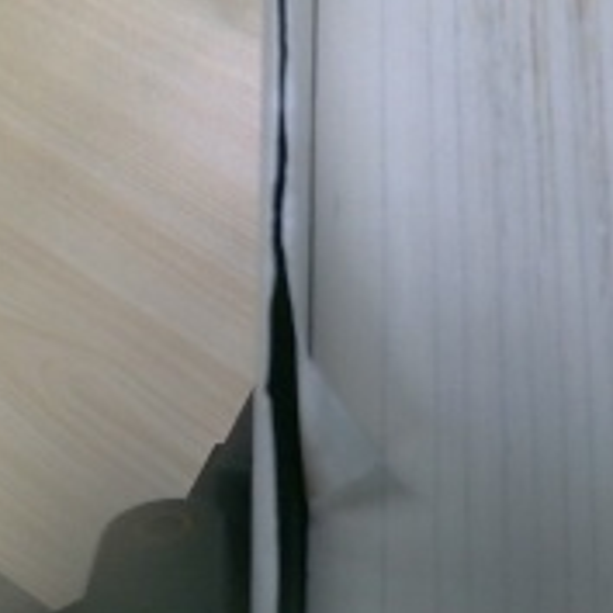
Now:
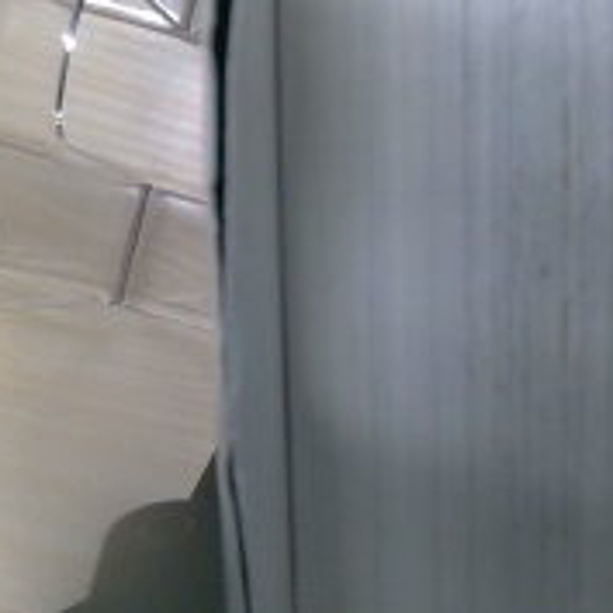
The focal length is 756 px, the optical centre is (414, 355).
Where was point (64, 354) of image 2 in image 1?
[199, 12]
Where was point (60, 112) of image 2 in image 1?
out of view
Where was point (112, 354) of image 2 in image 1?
[246, 22]
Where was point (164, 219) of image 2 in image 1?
out of view
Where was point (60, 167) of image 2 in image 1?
out of view
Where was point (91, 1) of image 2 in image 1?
out of view
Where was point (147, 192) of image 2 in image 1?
out of view
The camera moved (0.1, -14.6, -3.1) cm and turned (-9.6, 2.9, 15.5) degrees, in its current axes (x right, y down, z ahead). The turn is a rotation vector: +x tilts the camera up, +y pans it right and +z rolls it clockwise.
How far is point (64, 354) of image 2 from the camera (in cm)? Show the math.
Same point in image 1: (199, 12)
Lens distortion: small
Corrected for the turn = (199, 12) rotated by (9.6, -2.9, -15.5) degrees = (23, -75)
Disparity in y = -75 − 354 = -429 px
Pixels from centre = -75 − 355 = -430 px
Depth = (focal length × move down − pixels from centre × move ahead) ÷ disparity = (756 × (-14.6) − (-430) × (-3.1)) ÷ (-429) = (-11037.6 − 1333) ÷ (-429) = -12370.6 ÷ (-429) = 28.8 cm
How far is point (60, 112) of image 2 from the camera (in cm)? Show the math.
Same point in image 1: out of view, so can't triangulate
Estimated depth ≈ 27.5 cm
